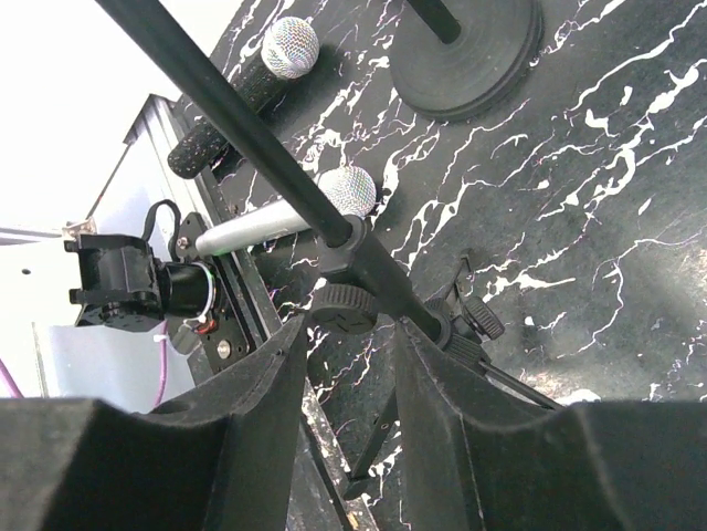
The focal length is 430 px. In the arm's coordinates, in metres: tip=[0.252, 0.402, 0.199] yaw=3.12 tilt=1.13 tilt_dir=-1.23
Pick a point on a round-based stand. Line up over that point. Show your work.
Round-based stand: pixel (447, 82)
Spot straight below the gripper: (360, 327)
Gap right in the image ≈ -0.030 m, ignoring height (the point only appears right of the landing spot because of the viewpoint)
Gap up in the image ≈ 0.178 m
Image right, in the arm's axes = (cos(yaw), sin(yaw)) = (cos(3.12), sin(3.12)) = (-1.000, 0.022)
Image up, in the arm's axes = (-sin(yaw), cos(yaw)) = (-0.022, -1.000)
Move = gap right * image right + gap up * image up = -0.030 * (-1.000, 0.022) + 0.178 * (-0.022, -1.000) = (0.026, -0.179) m
New position = tip + move = (0.252, 0.402) + (0.026, -0.179) = (0.278, 0.223) m
Length of the move = sqrt(0.026^2 + (-0.179)^2) = 0.181 m
Lined up before moving (within 0.02 m)? 0.181 >= 0.02, so no
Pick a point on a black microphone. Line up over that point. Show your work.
Black microphone: pixel (288, 55)
Spot straight below the gripper: (360, 327)
Gap right in the image ≈ -0.171 m
Gap up in the image ≈ 0.244 m
Image right, in the arm's axes = (cos(yaw), sin(yaw)) = (cos(3.12), sin(3.12)) = (-1.000, 0.022)
Image up, in the arm's axes = (-sin(yaw), cos(yaw)) = (-0.022, -1.000)
Move = gap right * image right + gap up * image up = -0.171 * (-1.000, 0.022) + 0.244 * (-0.022, -1.000) = (0.166, -0.248) m
New position = tip + move = (0.252, 0.402) + (0.166, -0.248) = (0.418, 0.154) m
Length of the move = sqrt(0.166^2 + (-0.248)^2) = 0.298 m
Lined up before moving (within 0.02 m)? 0.298 >= 0.02, so no
